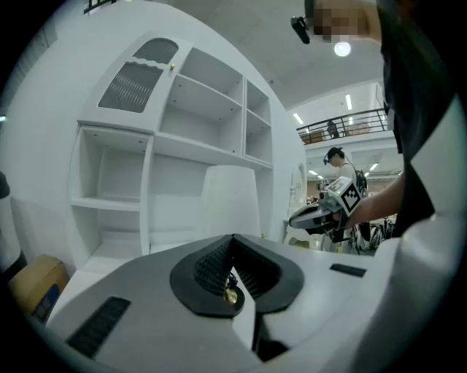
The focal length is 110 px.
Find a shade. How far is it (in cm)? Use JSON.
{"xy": [230, 200], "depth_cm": 19.9}
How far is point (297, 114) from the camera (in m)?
3.492
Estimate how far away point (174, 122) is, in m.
0.537
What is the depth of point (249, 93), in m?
0.719
